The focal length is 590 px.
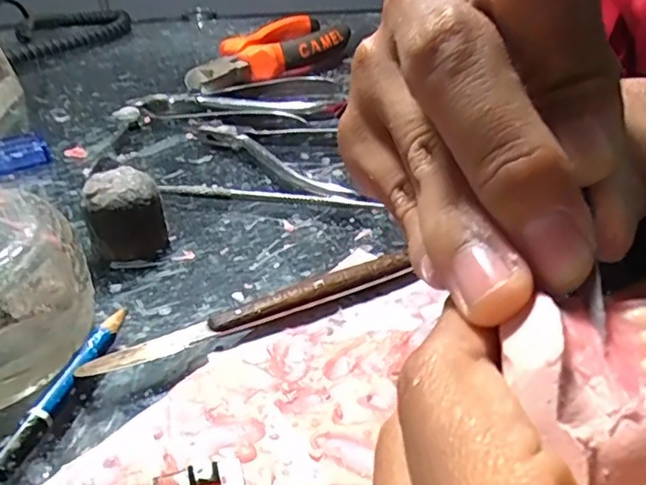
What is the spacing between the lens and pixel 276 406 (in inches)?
6.82

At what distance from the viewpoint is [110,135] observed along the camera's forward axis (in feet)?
1.113

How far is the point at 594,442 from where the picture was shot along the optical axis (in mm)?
75

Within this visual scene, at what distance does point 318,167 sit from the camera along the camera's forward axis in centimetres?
30.1

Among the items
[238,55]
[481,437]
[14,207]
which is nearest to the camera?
[481,437]

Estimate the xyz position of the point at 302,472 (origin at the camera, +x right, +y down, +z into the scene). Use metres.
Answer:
(-0.005, 0.060, 0.155)

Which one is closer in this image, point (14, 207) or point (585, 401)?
point (585, 401)

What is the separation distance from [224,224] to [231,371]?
90mm

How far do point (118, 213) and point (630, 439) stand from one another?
196 mm

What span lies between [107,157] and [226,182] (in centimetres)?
7.2

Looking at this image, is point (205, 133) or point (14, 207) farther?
point (205, 133)

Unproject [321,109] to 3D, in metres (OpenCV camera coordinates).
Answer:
(-0.001, -0.078, 0.350)

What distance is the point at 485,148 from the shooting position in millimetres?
96

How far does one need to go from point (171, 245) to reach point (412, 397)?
0.183m

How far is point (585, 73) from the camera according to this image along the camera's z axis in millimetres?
104

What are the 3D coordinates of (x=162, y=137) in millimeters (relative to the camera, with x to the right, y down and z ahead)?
(-91, -59, 336)

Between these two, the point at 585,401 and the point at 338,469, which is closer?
the point at 585,401

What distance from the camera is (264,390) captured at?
178mm

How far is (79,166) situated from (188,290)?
129mm

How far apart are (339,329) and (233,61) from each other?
242 millimetres

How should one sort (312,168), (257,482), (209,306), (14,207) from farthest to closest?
(312,168) > (209,306) > (14,207) > (257,482)

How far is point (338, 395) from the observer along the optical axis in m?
0.177

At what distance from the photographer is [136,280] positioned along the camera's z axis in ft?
0.753
